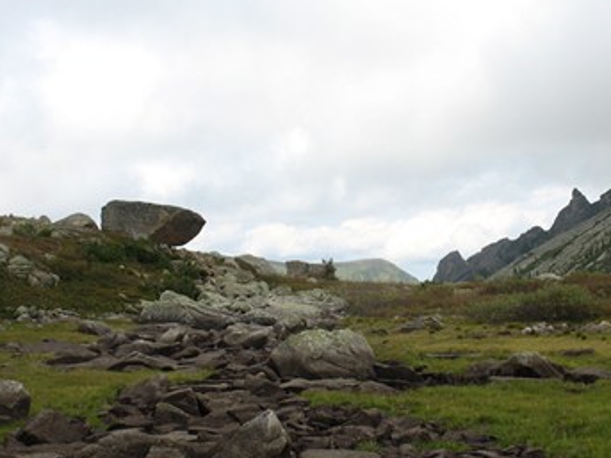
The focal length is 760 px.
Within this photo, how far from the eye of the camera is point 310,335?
1141 inches

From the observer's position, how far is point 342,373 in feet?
89.4

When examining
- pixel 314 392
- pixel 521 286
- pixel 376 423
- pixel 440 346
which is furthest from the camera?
pixel 521 286

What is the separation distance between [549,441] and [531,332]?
87.8ft

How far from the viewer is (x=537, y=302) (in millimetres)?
51259

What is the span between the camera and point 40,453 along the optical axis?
15383 mm

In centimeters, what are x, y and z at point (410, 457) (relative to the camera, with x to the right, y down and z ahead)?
(237, 516, 1685)

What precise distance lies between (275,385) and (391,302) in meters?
46.6

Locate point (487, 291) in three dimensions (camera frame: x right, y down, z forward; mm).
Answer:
(17403, 5991, 71396)

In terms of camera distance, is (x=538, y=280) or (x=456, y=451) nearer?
(x=456, y=451)

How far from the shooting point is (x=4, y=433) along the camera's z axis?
18899 millimetres

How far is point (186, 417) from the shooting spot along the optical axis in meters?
20.0

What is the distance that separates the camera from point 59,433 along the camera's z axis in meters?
17.8

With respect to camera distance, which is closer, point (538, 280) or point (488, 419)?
point (488, 419)

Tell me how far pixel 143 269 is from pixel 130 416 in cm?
4733

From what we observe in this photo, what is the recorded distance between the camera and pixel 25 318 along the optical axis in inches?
1775

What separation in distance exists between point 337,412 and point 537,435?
5.56 m

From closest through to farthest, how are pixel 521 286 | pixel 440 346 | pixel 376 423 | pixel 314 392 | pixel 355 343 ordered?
pixel 376 423 < pixel 314 392 < pixel 355 343 < pixel 440 346 < pixel 521 286

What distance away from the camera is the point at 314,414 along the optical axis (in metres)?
20.6

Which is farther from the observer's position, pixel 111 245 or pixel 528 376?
pixel 111 245

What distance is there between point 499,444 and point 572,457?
187cm

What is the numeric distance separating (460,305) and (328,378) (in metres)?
38.2

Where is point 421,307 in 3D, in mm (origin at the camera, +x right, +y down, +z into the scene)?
(9959, 6763, 64565)
